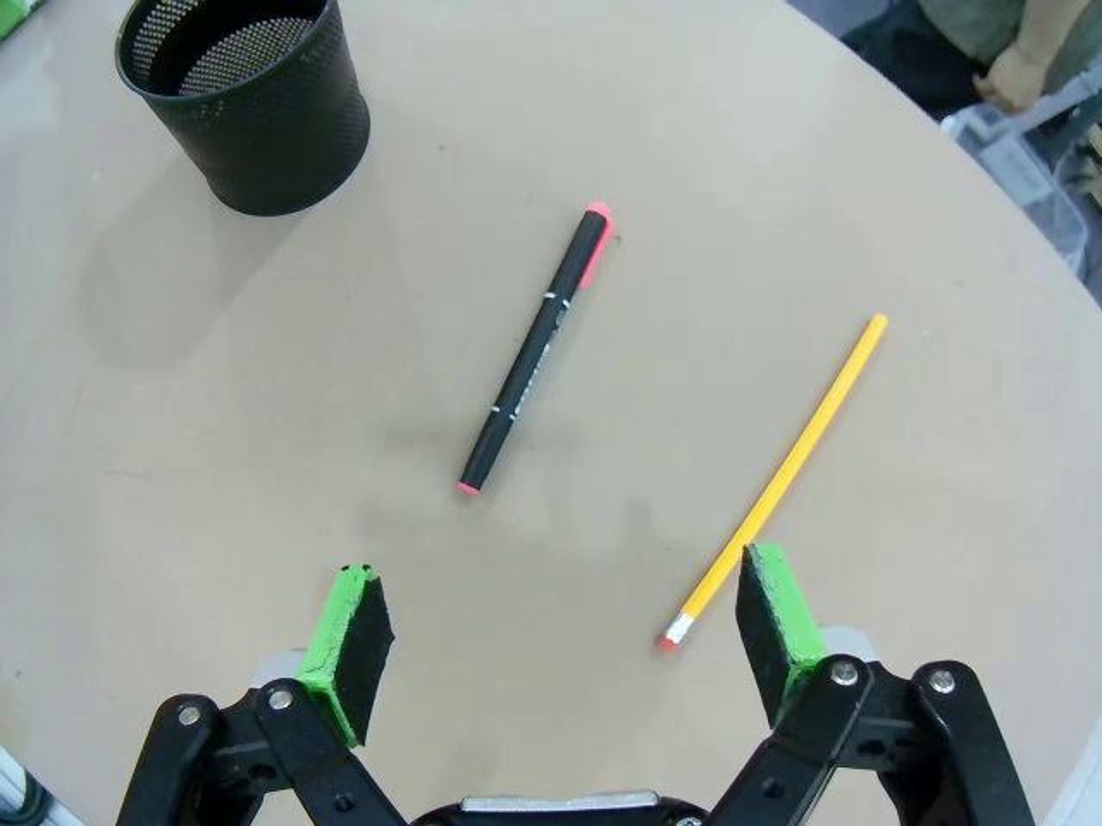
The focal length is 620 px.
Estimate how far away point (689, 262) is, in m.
0.265
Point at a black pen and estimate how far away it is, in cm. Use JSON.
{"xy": [536, 353], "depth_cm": 24.4}
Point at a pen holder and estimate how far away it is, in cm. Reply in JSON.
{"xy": [250, 95], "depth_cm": 15.8}
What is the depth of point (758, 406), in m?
0.264
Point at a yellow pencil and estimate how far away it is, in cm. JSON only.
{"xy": [784, 474], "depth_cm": 25.9}
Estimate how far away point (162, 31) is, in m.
0.165
